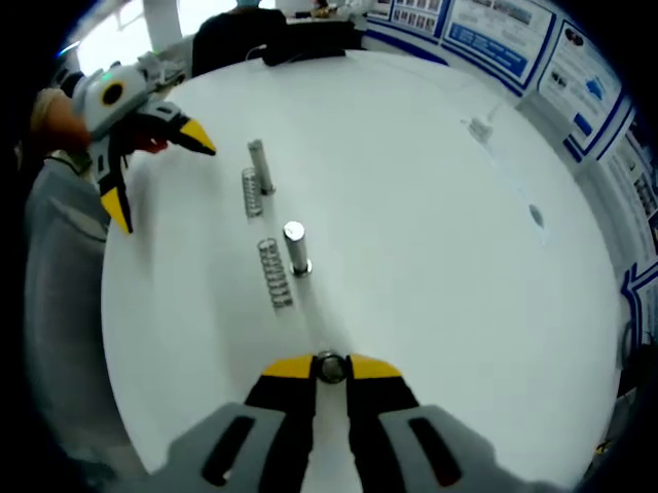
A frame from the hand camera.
lens-to-surface at (435, 372) distance (millimeters): 138
farther object (the surface at (463, 347) | the surface at (379, 212)): surface at (379, 212)
farther object (the surface at (449, 403) | the surface at (441, 417)): surface at (449, 403)
range to the surface at (353, 231) (millimeters): 183
the surface at (338, 200) depth (millimeters): 196
